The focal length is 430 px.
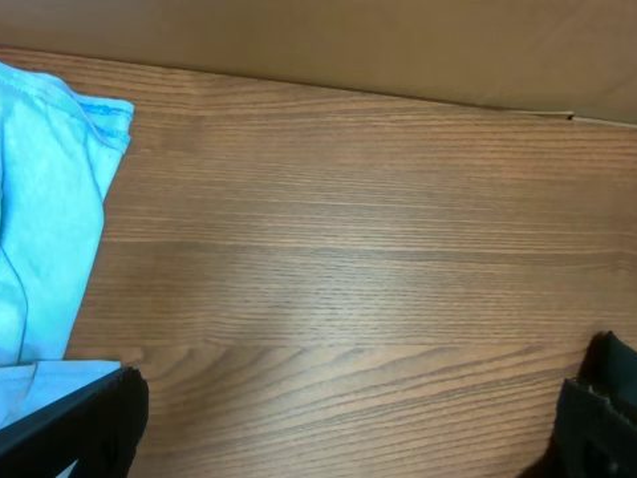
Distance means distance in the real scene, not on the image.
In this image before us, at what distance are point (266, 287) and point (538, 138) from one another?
34.0 centimetres

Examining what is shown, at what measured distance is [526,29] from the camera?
13.55 inches

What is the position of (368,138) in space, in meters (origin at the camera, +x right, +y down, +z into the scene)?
(0.051, -0.101, 0.432)

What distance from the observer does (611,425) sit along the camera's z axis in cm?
7.2

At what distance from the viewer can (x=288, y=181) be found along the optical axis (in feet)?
1.351

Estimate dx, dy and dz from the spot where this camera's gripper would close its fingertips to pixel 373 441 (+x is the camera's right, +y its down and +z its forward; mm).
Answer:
(42, 145, 283)

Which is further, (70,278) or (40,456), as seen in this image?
(70,278)

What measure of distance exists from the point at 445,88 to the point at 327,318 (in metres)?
0.262

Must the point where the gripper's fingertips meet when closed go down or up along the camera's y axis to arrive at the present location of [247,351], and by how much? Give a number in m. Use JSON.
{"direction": "down", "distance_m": 0.062}

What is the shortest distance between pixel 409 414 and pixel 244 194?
25.1 centimetres

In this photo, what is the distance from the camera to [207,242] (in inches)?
15.34

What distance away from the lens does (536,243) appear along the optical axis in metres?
0.439

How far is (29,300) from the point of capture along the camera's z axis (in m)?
0.351

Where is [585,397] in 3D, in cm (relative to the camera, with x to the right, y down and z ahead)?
(5.3, 3.1, 8.0)

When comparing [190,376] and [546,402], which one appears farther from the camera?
[546,402]

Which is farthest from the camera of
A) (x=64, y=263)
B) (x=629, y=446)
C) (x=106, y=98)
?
(x=106, y=98)

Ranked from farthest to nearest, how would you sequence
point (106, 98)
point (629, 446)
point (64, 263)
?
point (106, 98) → point (64, 263) → point (629, 446)

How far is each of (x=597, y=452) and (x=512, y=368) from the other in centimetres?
37.1

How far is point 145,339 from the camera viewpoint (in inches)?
14.46

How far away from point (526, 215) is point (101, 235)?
410 mm

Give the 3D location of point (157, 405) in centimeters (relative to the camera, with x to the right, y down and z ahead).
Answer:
(-12.9, 13.5, 35.8)

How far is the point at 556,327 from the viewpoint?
0.425 meters

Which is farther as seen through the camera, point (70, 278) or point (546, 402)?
point (546, 402)

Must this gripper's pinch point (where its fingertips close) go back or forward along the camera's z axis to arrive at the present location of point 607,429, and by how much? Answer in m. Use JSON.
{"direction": "back", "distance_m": 0.022}

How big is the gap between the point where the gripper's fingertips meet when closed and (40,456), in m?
0.056

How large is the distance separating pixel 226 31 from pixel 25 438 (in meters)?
0.359

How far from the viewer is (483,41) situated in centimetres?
36.1
